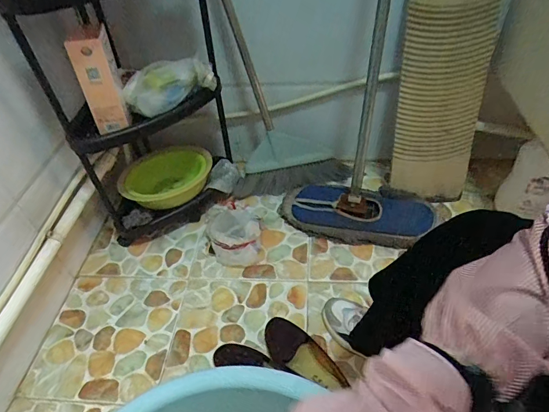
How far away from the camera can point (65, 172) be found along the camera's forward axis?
0.909m

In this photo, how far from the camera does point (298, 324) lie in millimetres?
866

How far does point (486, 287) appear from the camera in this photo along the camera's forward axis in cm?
31.6

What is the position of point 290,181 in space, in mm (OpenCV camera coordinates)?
(45, -71, 1112)

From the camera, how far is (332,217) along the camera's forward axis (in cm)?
100.7

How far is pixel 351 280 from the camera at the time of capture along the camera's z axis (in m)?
0.923

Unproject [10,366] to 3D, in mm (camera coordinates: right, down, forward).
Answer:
(-533, 325, 786)

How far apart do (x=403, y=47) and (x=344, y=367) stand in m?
0.636

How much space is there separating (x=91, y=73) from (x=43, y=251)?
0.403 metres

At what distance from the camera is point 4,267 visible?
2.522ft

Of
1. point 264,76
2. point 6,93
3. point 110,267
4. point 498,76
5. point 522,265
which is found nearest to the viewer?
point 522,265

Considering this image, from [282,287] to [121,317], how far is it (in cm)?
38.4

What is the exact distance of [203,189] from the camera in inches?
42.20

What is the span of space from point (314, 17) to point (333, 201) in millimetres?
445

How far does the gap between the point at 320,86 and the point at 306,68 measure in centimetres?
26.4

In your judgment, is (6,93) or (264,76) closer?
(6,93)

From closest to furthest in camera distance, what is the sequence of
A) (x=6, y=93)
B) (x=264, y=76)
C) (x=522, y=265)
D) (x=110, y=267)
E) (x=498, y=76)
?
(x=522, y=265) < (x=6, y=93) < (x=498, y=76) < (x=110, y=267) < (x=264, y=76)

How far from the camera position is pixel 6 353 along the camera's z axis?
0.777 metres

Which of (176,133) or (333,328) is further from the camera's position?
(176,133)

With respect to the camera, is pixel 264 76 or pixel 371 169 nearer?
pixel 371 169

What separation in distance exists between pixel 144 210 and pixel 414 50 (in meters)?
0.734

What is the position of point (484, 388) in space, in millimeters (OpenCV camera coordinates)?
(151, 131, 280)

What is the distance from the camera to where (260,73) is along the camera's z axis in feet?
4.456
